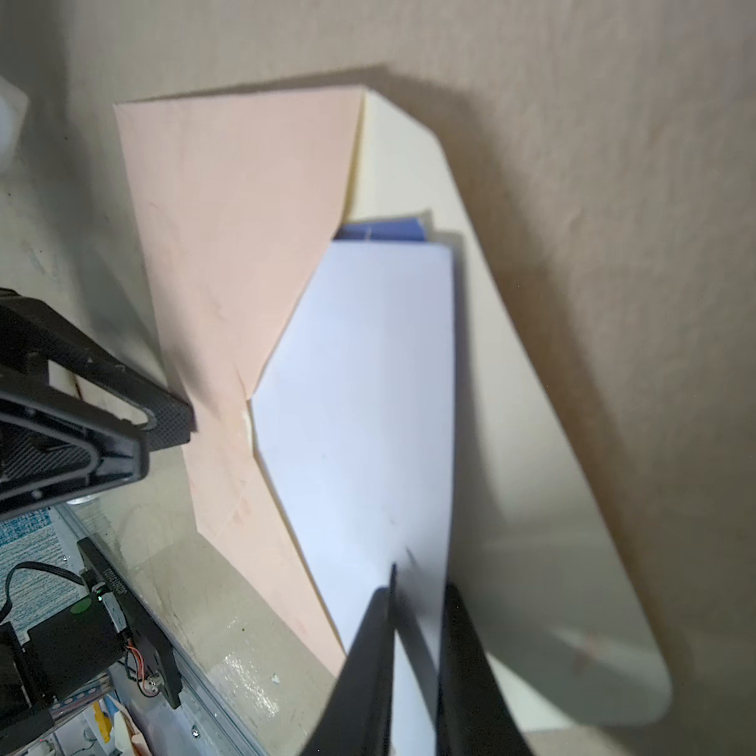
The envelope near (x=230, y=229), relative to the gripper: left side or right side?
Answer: Left.
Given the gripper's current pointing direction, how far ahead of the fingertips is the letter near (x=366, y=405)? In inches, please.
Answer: 0.6 in.
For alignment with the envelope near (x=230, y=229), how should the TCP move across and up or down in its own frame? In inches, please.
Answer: Left by 1.6 in and up by 2.8 in.
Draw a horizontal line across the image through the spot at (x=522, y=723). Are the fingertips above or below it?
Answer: Above.
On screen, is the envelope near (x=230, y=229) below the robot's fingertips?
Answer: No.
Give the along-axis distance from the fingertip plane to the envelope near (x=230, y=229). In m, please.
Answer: 0.041 m.
